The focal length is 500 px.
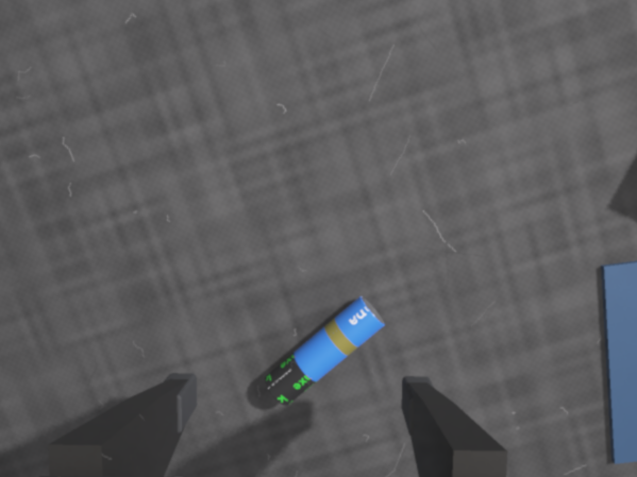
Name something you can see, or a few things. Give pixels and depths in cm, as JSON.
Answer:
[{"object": "battery", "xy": [323, 351], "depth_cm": 18.7}]

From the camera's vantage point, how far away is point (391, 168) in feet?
0.621

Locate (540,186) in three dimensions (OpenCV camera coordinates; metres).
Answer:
(0.085, -0.020, 0.189)

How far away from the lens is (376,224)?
0.193 meters

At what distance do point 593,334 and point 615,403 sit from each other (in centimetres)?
3.0

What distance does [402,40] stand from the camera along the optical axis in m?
0.182

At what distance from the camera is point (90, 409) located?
20.9 cm

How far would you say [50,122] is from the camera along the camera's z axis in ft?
0.625

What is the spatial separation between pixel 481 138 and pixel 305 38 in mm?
76

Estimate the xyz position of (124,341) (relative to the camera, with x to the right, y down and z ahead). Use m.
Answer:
(-0.078, 0.042, 0.204)

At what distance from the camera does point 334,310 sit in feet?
0.653

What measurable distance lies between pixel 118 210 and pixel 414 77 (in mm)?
124

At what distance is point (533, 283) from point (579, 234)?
26 mm

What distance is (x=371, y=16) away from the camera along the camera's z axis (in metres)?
0.181

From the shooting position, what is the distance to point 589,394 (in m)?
0.202
